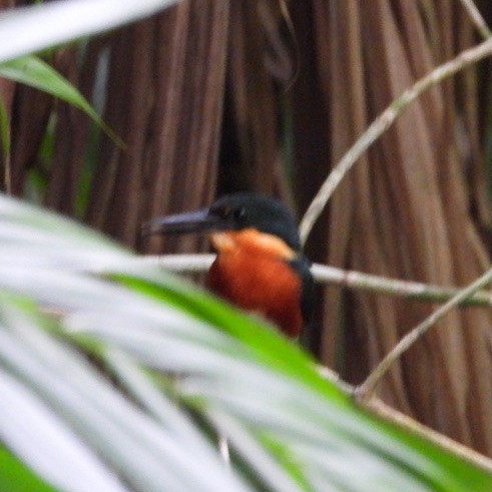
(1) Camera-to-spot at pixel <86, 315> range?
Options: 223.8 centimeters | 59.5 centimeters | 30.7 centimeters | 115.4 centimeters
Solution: 30.7 centimeters
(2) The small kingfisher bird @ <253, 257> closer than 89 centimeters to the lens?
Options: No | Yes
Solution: Yes
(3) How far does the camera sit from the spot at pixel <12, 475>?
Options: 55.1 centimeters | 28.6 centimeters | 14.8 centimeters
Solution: 28.6 centimeters
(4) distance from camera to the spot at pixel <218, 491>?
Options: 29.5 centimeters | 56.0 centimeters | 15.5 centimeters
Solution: 29.5 centimeters
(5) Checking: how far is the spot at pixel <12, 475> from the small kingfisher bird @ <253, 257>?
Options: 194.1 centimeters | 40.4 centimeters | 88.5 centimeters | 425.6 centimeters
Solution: 40.4 centimeters
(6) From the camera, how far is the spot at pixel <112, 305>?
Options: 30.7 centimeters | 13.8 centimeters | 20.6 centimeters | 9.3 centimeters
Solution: 30.7 centimeters
